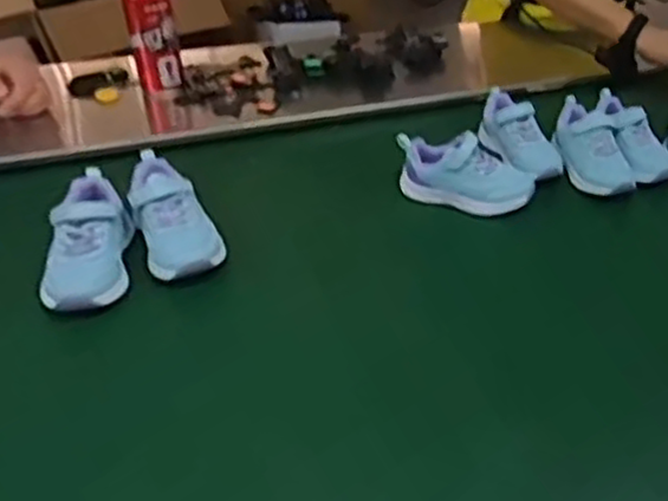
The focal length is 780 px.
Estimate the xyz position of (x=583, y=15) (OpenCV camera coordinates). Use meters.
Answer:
(0.380, -0.366, 1.146)

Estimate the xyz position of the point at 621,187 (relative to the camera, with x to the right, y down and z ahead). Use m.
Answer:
(0.367, -0.081, 0.955)

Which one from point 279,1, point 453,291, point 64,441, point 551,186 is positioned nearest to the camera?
point 64,441

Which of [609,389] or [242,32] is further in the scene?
[242,32]

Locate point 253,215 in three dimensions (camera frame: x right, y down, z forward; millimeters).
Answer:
(-83, -42, 960)

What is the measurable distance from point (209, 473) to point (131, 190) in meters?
0.325

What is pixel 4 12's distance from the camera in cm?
234.9

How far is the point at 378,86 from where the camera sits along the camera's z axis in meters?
1.211

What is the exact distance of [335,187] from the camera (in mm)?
996

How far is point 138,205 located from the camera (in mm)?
900

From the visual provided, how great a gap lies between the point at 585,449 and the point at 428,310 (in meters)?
0.218

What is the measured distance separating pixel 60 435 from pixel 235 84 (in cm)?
60.7

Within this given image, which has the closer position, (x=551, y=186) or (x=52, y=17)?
(x=551, y=186)

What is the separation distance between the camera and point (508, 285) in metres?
0.866

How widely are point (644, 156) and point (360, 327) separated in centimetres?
46.8

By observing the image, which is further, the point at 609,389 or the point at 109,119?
the point at 109,119

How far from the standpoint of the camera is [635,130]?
1.005 m

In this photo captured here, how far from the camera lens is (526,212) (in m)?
0.956

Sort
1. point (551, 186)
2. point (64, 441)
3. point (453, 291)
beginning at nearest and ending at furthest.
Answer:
point (64, 441) < point (453, 291) < point (551, 186)

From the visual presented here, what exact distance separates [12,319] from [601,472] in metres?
0.576

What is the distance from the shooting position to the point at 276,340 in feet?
2.655

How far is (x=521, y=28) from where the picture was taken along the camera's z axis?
1.418 metres

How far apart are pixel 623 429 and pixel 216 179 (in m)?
0.558
